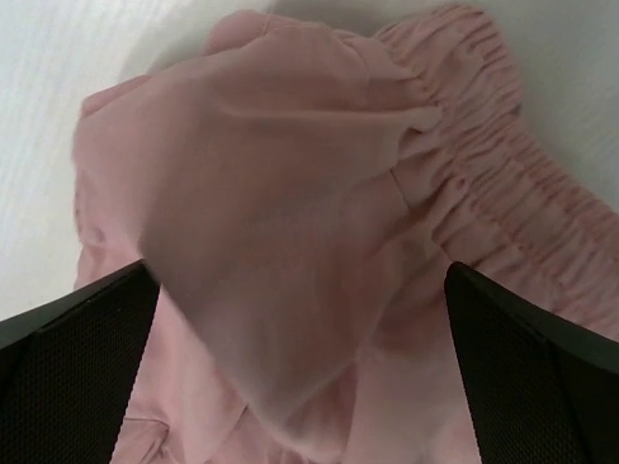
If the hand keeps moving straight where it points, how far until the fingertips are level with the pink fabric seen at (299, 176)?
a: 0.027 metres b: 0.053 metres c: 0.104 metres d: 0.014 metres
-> d
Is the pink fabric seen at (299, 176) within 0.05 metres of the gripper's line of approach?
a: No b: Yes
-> b
